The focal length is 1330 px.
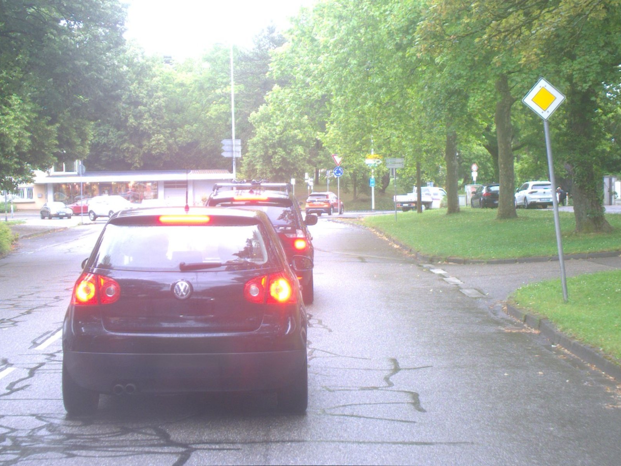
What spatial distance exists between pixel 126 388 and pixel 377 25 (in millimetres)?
36178

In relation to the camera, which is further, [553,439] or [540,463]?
[553,439]

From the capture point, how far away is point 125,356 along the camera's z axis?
8.70m

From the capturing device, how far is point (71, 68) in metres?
34.9

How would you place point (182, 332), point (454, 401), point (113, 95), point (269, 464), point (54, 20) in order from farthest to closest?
1. point (54, 20)
2. point (113, 95)
3. point (454, 401)
4. point (182, 332)
5. point (269, 464)

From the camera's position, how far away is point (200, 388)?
8.75m

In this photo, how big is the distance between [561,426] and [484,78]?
66.1ft

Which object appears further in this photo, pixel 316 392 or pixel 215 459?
pixel 316 392

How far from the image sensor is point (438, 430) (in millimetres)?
9162

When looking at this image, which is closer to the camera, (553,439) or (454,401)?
(553,439)

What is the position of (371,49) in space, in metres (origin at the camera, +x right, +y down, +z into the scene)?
(2.01, -6.01, 43.92)

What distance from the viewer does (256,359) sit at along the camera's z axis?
28.8 feet

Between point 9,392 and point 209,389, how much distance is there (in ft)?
8.71

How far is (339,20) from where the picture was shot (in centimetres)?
4676

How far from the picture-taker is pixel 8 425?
8996mm

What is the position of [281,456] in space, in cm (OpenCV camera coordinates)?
(-18, 138, 827)

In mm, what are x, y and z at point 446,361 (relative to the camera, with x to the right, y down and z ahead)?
(1335, 1255, 13119)

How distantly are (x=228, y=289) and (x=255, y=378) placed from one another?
0.61 metres

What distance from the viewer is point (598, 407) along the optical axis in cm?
1055

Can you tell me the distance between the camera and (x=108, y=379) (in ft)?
28.7

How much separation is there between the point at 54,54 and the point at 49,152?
102 feet

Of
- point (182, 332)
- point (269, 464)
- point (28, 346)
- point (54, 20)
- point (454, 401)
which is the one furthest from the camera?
point (54, 20)

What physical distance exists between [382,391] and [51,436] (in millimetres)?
3193
